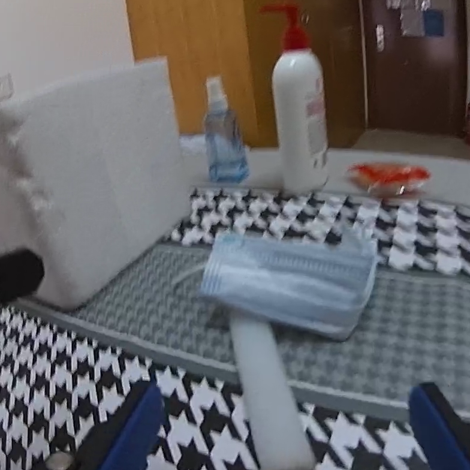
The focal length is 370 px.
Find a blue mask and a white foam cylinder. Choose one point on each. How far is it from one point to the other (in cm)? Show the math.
Blue mask: at (316, 288), depth ~ 19.4 cm
White foam cylinder: at (283, 448), depth ~ 14.2 cm
Difference across the image ~ 6.8 cm
Depth difference = 19.4 - 14.2 = 5.2 cm
Distance = sqrt(difference across the image**2 + depth difference**2) = sqrt(6.8**2 + 5.2**2) = 8.6 cm
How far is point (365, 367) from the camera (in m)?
0.185
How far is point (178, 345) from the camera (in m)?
0.211
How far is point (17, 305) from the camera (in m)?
0.264
